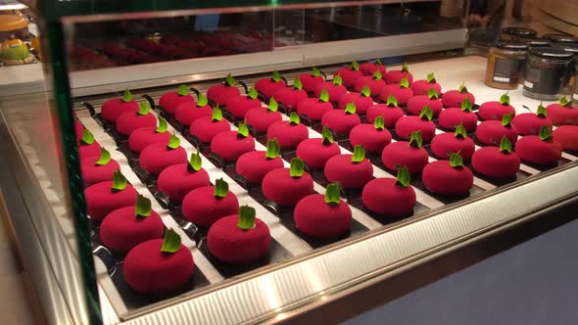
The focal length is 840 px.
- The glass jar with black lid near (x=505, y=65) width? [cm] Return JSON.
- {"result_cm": 6.4}
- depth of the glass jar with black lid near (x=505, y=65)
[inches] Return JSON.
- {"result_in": 56.9}
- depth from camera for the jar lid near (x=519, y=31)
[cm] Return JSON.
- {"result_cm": 159.3}
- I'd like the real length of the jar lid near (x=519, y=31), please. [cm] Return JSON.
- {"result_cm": 6.7}
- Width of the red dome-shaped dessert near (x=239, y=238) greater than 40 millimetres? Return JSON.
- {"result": true}
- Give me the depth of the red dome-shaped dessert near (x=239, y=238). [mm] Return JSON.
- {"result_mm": 900}
